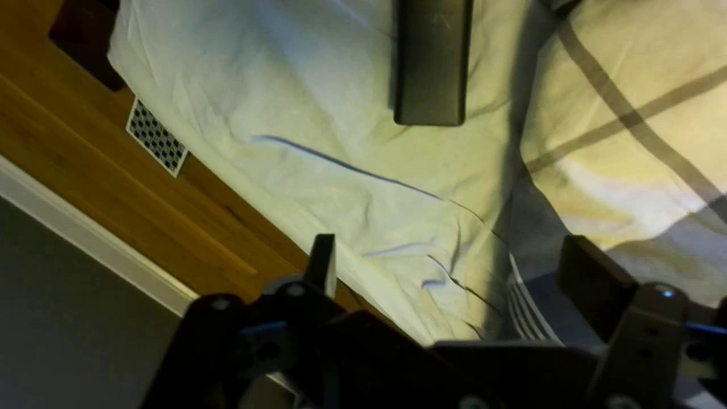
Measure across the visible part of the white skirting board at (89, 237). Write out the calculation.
Physical size ≈ 10.4 cm
Opposite edges: (81, 250), (99, 225)
Apparent size = √((99 − 81)² + (250 − 225)²) = 31 px
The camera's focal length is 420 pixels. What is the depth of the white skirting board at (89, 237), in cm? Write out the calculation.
Depth = focal length × physical size / apparent size = 420 × 10.4 / 31 = 140.9 cm
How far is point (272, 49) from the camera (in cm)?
31.3
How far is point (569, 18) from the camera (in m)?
0.23
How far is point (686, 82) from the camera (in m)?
0.21
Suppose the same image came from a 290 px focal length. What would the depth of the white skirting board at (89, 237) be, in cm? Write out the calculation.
Depth = focal length × physical size / apparent size = 290 × 10.4 / 31 = 97.3 cm
